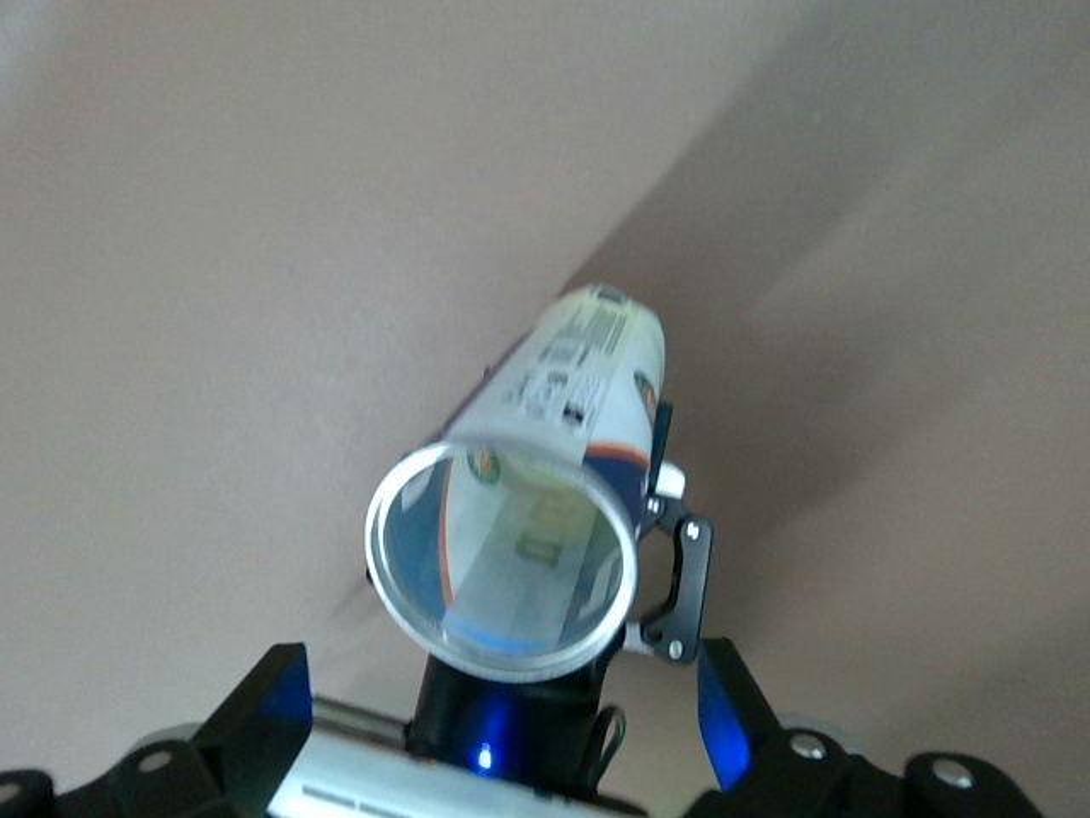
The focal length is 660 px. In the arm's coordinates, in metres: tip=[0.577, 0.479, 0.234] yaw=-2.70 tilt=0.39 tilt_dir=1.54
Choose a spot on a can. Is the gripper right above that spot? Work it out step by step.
Can: at (489, 580)
Spot straight below the gripper: (599, 339)
Gap right in the picture: about -0.016 m
Gap up in the picture: about -0.017 m
Picture right, in the arm's axes = (cos(yaw), sin(yaw)) = (cos(-2.70), sin(-2.70)) = (-0.904, -0.427)
Picture up, in the arm's axes = (-sin(yaw), cos(yaw)) = (0.427, -0.904)
Move = gap right * picture right + gap up * picture up = -0.016 * (-0.904, -0.427) + (-0.017) * (0.427, -0.904) = (0.007, 0.022) m
Target = tip + move = (0.577, 0.479) + (0.007, 0.022) = (0.584, 0.501) m
Length of the move = sqrt(0.007^2 + 0.022^2) = 0.023 m
Lined up (within 0.02 m)? 0.023 >= 0.02, so no
